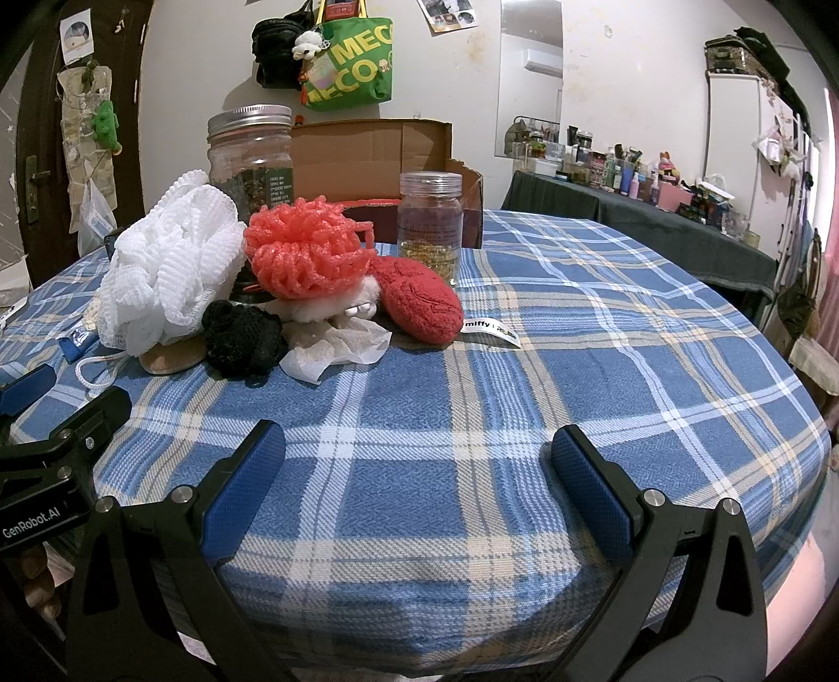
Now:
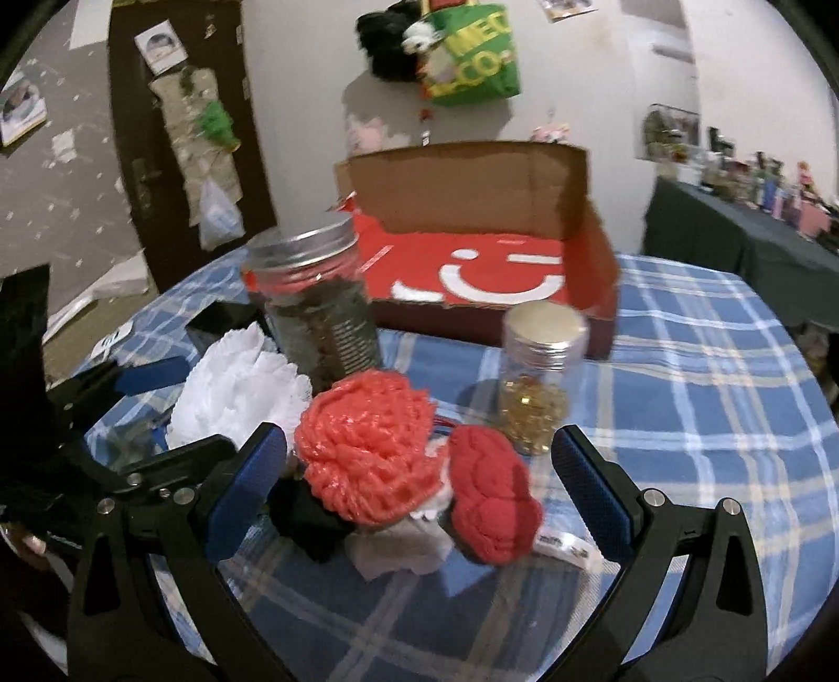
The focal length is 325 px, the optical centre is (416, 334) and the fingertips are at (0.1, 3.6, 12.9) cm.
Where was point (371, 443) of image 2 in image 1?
[315, 229]
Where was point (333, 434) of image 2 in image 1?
[283, 218]
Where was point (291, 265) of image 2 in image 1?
[234, 126]
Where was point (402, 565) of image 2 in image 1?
[349, 358]
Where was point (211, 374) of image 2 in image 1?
[166, 205]
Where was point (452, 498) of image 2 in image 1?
[381, 294]
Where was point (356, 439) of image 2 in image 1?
[303, 224]
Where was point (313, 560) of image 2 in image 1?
[251, 387]
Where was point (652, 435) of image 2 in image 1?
[533, 279]
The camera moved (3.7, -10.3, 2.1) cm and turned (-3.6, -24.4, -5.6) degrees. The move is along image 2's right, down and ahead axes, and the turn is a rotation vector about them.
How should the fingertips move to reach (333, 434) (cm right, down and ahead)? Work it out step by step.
In image 1: (283, 218)
Lens distortion: too large to triangulate
Depth ≈ 11.6 cm
Right of the camera ≈ -3.2 cm
Down from the camera ≈ 3.8 cm
Offset = (right, down, depth) − fingertips = (-3.2, 3.8, 11.6) − (0.1, 3.6, 12.9) = (-3.3, 0.2, -1.3) cm
Between the fingers? maybe
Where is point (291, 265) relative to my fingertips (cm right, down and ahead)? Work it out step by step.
In image 1: (234, 126)
Lens distortion: too large to triangulate
Depth ≈ 13.0 cm
Right of the camera ≈ -5.4 cm
Down from the camera ≈ -3.0 cm
Offset = (right, down, depth) − fingertips = (-5.4, -3.0, 13.0) − (0.1, 3.6, 12.9) = (-5.5, -6.6, 0.1) cm
Between the fingers? no
